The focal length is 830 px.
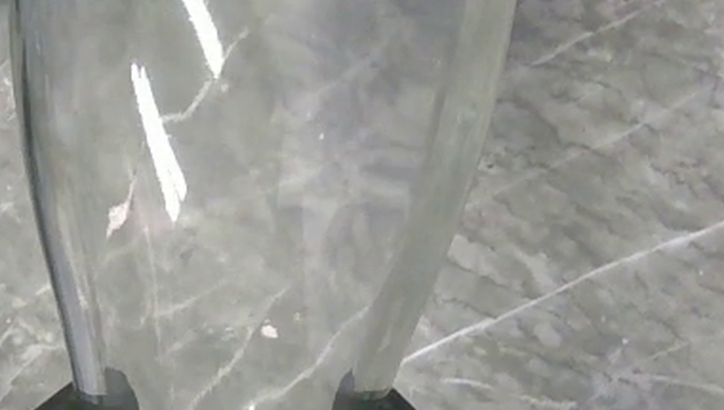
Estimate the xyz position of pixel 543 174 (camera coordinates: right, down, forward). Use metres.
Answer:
(0.061, -0.010, 0.294)

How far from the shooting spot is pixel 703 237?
28.8 cm

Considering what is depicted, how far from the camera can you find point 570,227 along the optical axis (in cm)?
29.3

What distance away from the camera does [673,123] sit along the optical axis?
0.289 meters

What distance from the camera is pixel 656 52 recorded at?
0.290 m

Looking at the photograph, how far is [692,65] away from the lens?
0.946 feet

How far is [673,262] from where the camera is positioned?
289 millimetres

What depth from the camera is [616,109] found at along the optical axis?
0.291 m

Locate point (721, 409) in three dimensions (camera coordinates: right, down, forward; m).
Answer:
(0.120, 0.069, 0.288)

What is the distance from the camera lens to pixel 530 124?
0.966 feet

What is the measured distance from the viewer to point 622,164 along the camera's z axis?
29.1cm

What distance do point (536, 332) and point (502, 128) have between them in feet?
0.235

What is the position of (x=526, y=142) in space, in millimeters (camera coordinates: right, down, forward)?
(55, -21, 294)

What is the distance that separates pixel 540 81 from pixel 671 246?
2.79 inches
